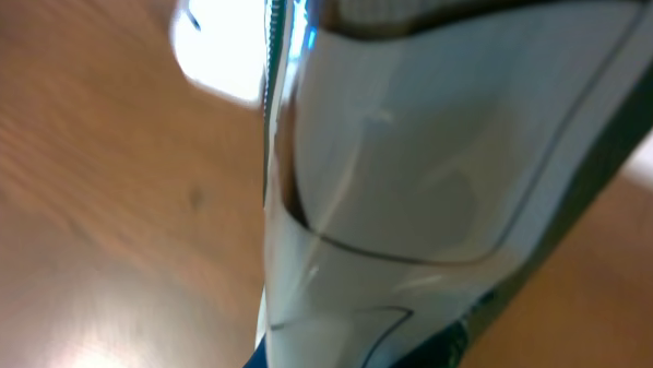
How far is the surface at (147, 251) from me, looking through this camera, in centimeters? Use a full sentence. From the viewpoint of this photo, the surface at (147, 251) is 34.7 centimetres away.
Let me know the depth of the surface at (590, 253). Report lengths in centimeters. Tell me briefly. The surface at (590, 253) sits 43.4 centimetres from the camera.
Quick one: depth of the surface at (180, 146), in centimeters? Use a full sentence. The range from the camera to the surface at (180, 146) is 37.3 centimetres.
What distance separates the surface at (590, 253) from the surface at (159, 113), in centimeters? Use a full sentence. In the real scene, the surface at (590, 253) and the surface at (159, 113) are separated by 52.7 centimetres, point to point.
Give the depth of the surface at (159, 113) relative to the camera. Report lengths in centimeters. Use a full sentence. The camera sees the surface at (159, 113) at a depth of 37.6 centimetres.
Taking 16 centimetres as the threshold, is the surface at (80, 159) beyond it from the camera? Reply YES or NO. YES.
